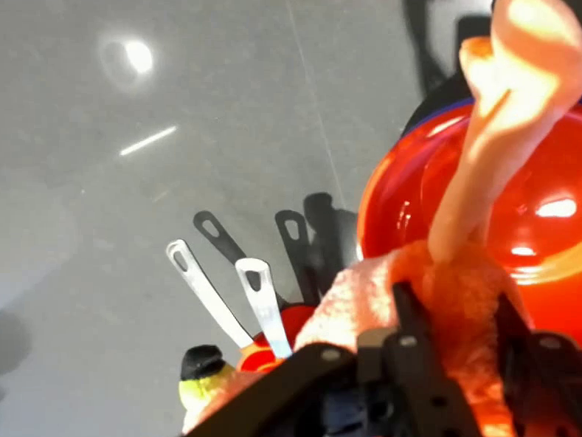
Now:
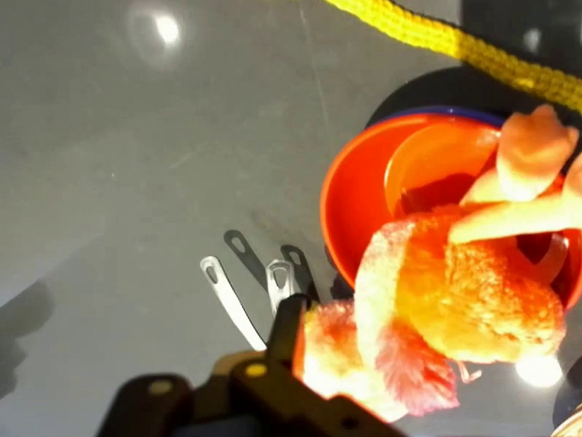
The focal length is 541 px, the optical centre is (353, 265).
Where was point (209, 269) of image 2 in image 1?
[177, 255]
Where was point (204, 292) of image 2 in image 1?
[174, 288]
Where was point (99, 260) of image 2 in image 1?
[59, 266]
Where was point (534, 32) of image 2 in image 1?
out of view
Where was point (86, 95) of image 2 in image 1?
[23, 66]
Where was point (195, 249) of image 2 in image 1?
[164, 239]
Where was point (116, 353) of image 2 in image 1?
[88, 374]
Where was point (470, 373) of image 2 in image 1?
hidden
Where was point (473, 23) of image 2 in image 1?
out of view
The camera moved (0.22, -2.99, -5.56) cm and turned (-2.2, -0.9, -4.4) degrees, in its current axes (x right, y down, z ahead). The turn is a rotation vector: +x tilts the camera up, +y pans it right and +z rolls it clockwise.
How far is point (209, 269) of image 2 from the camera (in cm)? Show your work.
Match in image 1: (177, 255)
Lens distortion: small
Corrected for the turn = (177, 255) rotated by (2.2, 0.9, 4.4) degrees = (188, 221)
Shift in y = 221 - 269 = -48 px
Pixels from centre = 221 - 265 = -44 px
Depth = (focal length * move down - pixels from centre * move ahead) / shift = (541 * (-2.99) - (-44) * (-5.56)) / (-48) = (-1617.59 - 244.64) / (-48) = -1862.23 / (-48) = 38.8 cm
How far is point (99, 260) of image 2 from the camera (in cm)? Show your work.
Match in image 1: (59, 266)
Lens distortion: small
Corrected for the turn = (59, 266) rotated by (2.2, 0.9, 4.4) degrees = (71, 223)
Shift in y = 223 - 260 = -37 px
Pixels from centre = 223 - 265 = -42 px
Depth = (focal length * move down - pixels from centre * move ahead) / shift = (541 * (-2.99) - (-42) * (-5.56)) / (-37) = (-1617.59 - 233.52) / (-37) = -1851.11 / (-37) = 50.0 cm
